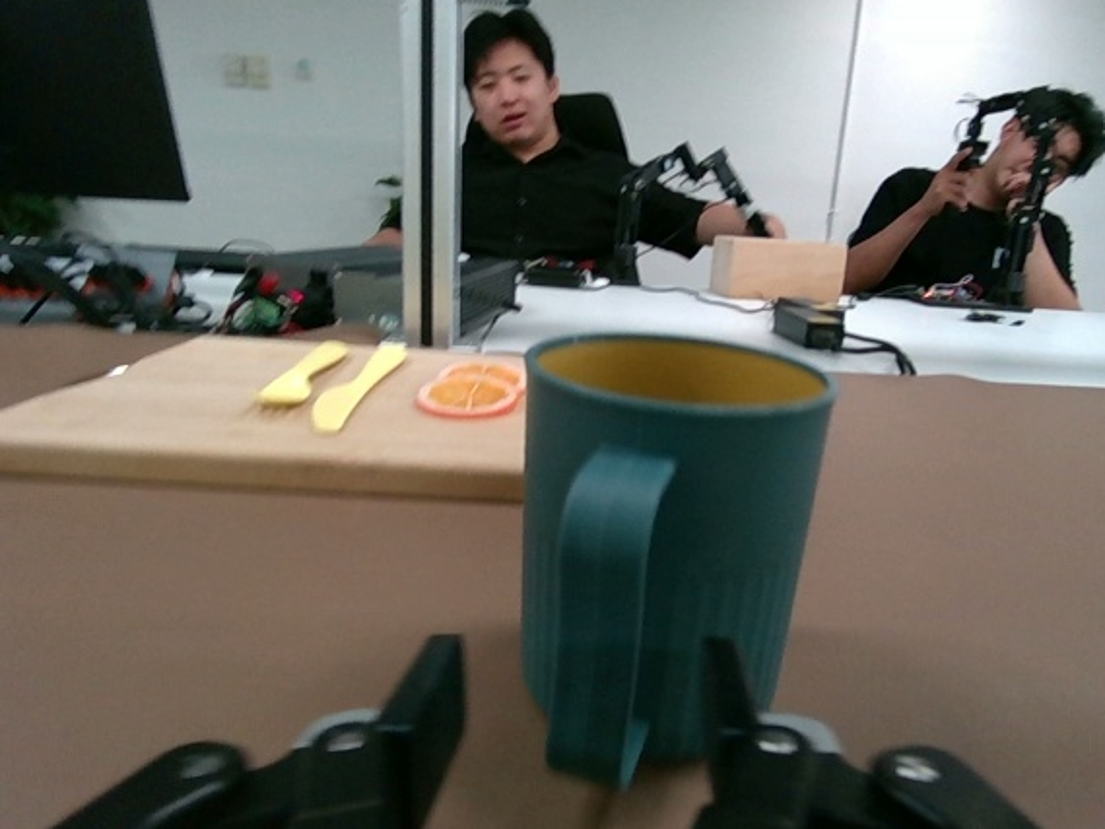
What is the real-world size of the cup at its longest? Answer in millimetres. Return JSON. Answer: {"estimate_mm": 120}
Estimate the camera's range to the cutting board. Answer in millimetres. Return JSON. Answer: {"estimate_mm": 371}
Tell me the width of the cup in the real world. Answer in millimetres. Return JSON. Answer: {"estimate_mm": 68}
